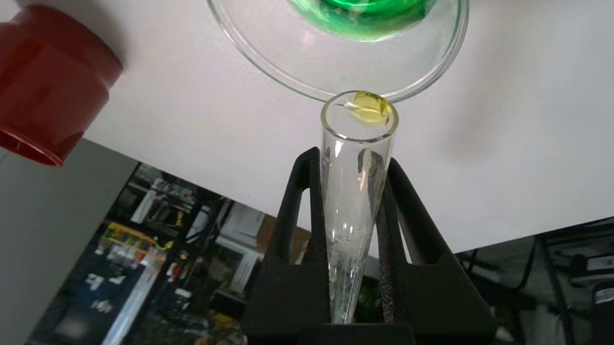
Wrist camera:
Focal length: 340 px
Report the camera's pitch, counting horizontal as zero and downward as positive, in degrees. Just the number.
23
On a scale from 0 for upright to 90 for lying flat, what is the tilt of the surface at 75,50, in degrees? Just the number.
9
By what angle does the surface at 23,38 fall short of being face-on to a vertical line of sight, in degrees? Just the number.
84
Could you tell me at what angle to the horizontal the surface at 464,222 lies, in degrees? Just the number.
0
